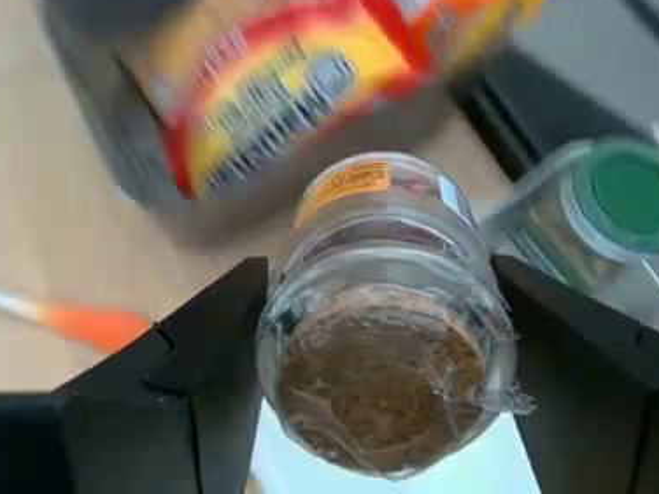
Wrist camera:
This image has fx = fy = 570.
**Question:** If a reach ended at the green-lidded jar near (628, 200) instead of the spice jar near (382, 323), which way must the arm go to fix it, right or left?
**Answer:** left

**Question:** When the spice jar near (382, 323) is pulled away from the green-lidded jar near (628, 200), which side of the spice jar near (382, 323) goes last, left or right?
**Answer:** right

